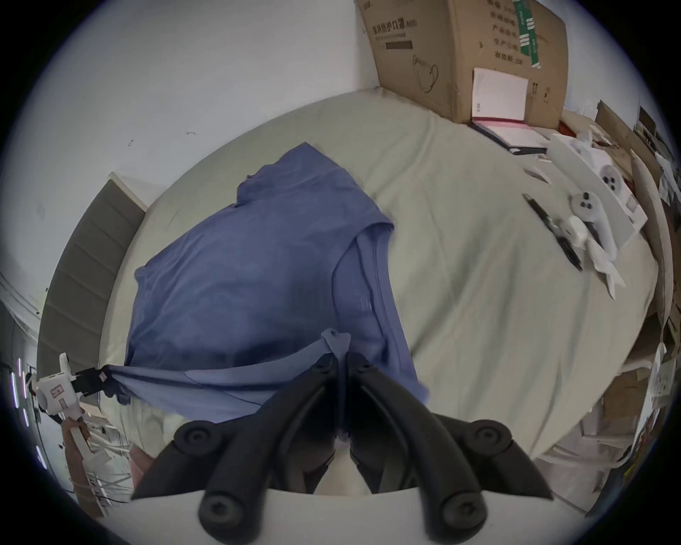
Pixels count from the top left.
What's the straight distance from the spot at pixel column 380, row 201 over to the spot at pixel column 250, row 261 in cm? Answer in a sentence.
In the real scene, the spot at pixel column 380, row 201 and the spot at pixel column 250, row 261 are separated by 20.8 centimetres, point to point.
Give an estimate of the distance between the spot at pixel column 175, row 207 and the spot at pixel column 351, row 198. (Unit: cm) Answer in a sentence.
The distance of the spot at pixel column 175, row 207 from the spot at pixel column 351, row 198 is about 68.3 centimetres.
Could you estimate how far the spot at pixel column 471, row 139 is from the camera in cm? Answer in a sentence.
Measured from the camera, the spot at pixel column 471, row 139 is 30.5 centimetres away.
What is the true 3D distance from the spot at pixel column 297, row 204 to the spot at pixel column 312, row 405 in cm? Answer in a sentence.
As the crow flies, the spot at pixel column 297, row 204 to the spot at pixel column 312, row 405 is 29.8 centimetres.
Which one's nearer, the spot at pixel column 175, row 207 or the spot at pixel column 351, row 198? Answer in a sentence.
Looking at the spot at pixel column 175, row 207 and the spot at pixel column 351, row 198, the camera sits closer to the spot at pixel column 351, row 198.
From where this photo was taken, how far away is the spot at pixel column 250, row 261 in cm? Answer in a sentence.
The range from the camera to the spot at pixel column 250, row 261 is 27.9 centimetres.
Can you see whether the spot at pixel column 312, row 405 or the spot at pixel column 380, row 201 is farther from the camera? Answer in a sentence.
From the camera's viewpoint, the farther of the spot at pixel column 312, row 405 and the spot at pixel column 380, row 201 is the spot at pixel column 380, row 201.
